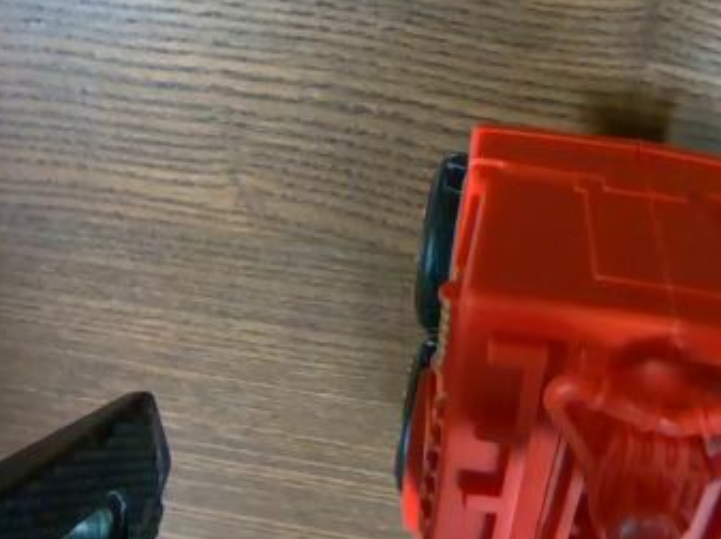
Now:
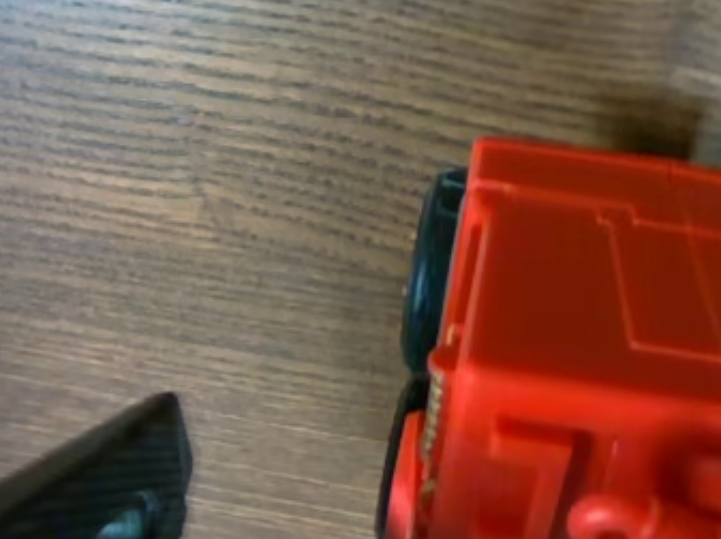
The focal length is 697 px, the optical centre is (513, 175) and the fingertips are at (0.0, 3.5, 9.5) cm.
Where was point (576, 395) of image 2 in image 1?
[553, 312]
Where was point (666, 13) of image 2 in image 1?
[637, 17]
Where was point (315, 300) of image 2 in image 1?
[338, 276]
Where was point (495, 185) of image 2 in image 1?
[490, 162]
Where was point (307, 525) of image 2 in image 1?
[332, 484]
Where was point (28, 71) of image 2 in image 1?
[87, 79]
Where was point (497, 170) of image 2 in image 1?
[492, 150]
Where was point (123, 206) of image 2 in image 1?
[168, 196]
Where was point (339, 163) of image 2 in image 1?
[357, 154]
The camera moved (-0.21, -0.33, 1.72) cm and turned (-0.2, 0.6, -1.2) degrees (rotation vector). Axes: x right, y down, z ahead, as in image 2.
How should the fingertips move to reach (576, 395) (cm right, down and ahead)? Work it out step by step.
Same point in image 1: (553, 312)
Lens distortion: small
Without the rotation = (553, 312) rotated by (0.2, -0.6, 1.2) degrees = (543, 310)
Disparity in y = 310 - 395 = -85 px
Pixels from centre = 310 - 175 = 135 px
Depth = (focal length × move down - pixels from centre × move ahead) / disparity = (697 × (-0.33) - 135 × 1.72) / (-85) = (-230.01 - 232.2) / (-85) = -462.21 / (-85) = 5.4 cm
Right of the camera = (x - centre x) × depth / focal length = (576 - 513) × 5.4 / 697 = 0.5 cm
Down from the camera = (y - centre y) × depth / focal length = (395 - 175) × 5.4 / 697 = 1.7 cm
From the fingertips = (right, down, depth) - fingertips = (0.5, 1.7, 5.4) - (0.0, 3.5, 9.5) = (0.5, -1.8, -4.1) cm
Would closing now pinch that exact spot? no
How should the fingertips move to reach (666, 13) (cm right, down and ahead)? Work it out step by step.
Same point in image 1: (637, 17)
Lens distortion: small
Without the rotation = (637, 17) rotated by (0.2, -0.6, 1.2) degrees = (633, 17)
Disparity in x = 633 - 666 = -33 px
Pixels from centre = 633 - 513 = 120 px
Depth = (focal length × move right - pixels from centre × move ahead) / disparity = (697 × (-0.21) - 120 × 1.72) / (-33) = (-146.37 - 206.4) / (-33) = -352.77 / (-33) = 10.7 cm
Right of the camera = (x - centre x) × depth / focal length = (666 - 513) × 10.7 / 697 = 2.3 cm
Down from the camera = (y - centre y) × depth / focal length = (13 - 175) × 10.7 / 697 = -2.5 cm
From the fingertips = (right, down, depth) - fingertips = (2.3, -2.5, 10.7) - (0.0, 3.5, 9.5) = (2.3, -6.0, 1.2) cm
Would closing now pinch that exact spot? no
